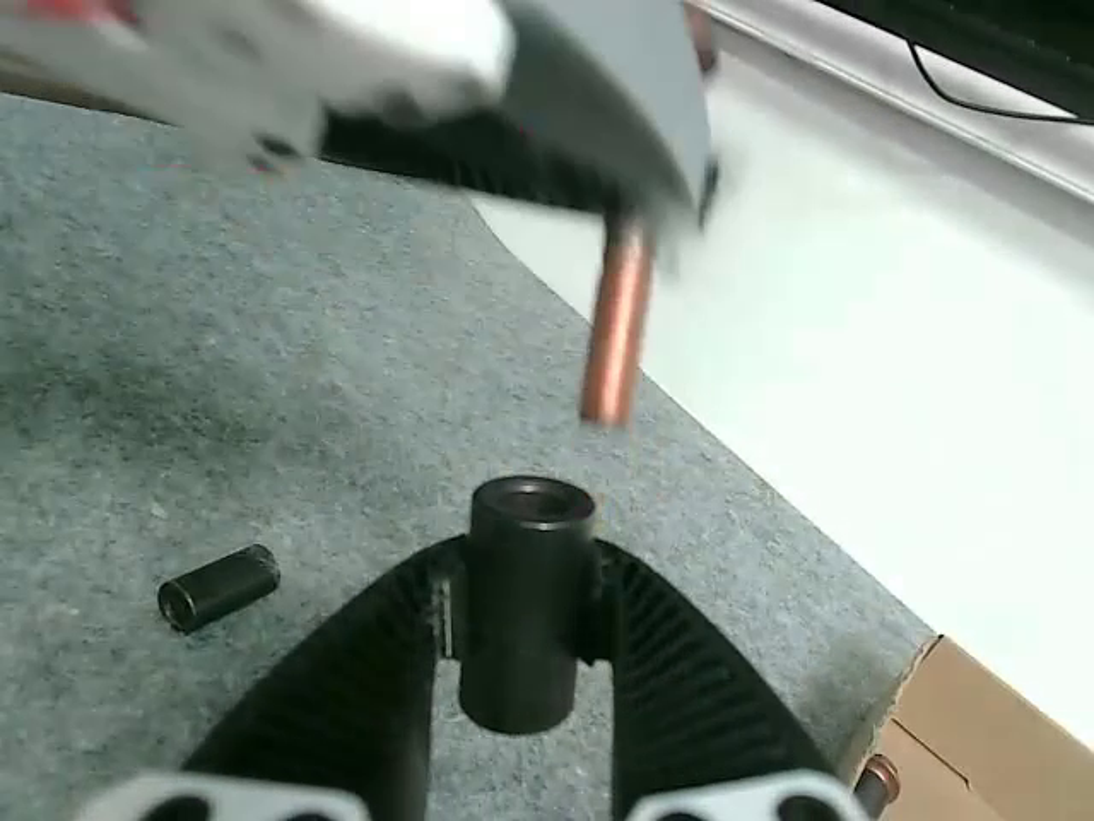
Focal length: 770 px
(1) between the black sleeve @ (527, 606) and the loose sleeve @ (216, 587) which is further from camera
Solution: loose sleeve
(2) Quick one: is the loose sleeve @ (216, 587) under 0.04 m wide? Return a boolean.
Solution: true
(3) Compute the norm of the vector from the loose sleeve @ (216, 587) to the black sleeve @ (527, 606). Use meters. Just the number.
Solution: 0.173
